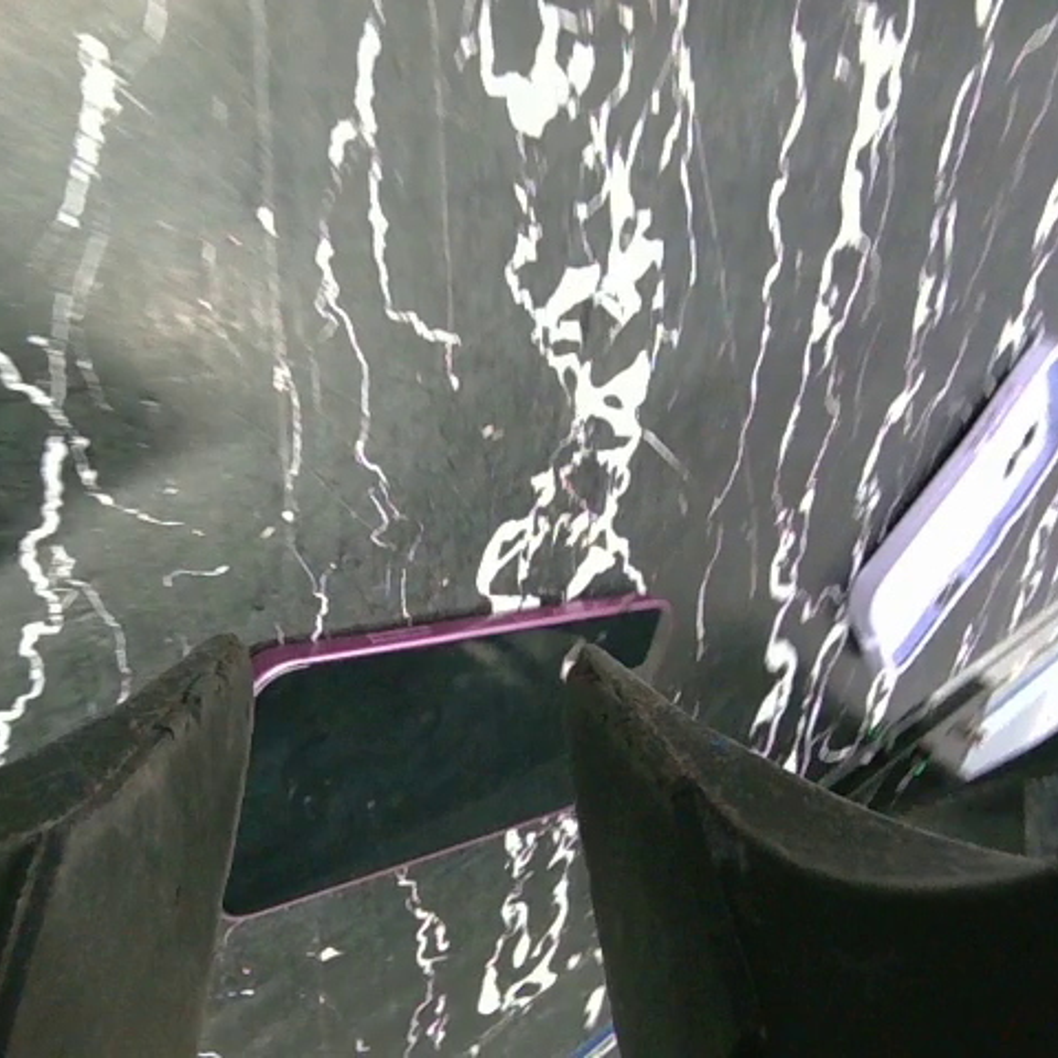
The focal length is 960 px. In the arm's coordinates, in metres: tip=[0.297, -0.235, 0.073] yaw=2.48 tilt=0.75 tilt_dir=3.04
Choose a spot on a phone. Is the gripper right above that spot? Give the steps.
Phone: pixel (926, 563)
Going straight down, the gripper lands at: (229, 519)
Offset right in the image ≈ 0.321 m
Offset up in the image ≈ -0.121 m
Image right, in the arm's axes = (cos(yaw), sin(yaw)) = (cos(2.48), sin(2.48)) = (-0.789, 0.614)
Image up, in the arm's axes = (-sin(yaw), cos(yaw)) = (-0.614, -0.789)
Move = offset right × image right + offset up × image up = 0.321 × (-0.789, 0.614) + (-0.121) × (-0.614, -0.789) = (-0.179, 0.293) m
New position = tip + move = (0.297, -0.235) + (-0.179, 0.293) = (0.118, 0.058) m
Distance to move = √((-0.179)² + 0.293²) = 0.343 m
Lined up (within 0.02 m)? 0.343 ≥ 0.02, so no
